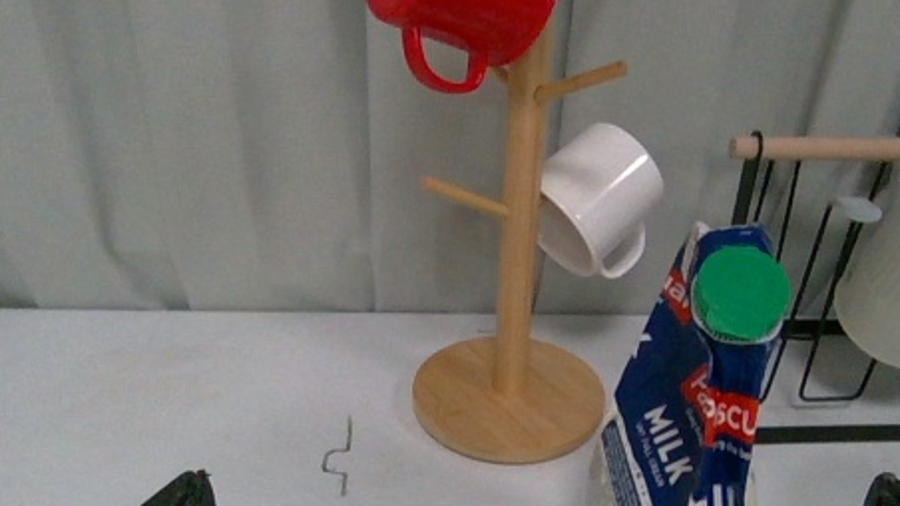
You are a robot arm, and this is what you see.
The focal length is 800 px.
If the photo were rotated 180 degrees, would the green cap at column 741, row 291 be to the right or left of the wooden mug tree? Left
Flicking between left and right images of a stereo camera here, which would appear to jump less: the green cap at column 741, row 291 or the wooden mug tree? The wooden mug tree
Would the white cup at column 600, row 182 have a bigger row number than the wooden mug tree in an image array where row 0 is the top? No
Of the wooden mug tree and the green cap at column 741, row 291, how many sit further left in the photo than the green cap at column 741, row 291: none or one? One
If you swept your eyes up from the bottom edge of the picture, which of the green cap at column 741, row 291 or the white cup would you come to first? The green cap
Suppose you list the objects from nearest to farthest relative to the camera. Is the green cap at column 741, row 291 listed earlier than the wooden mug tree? Yes
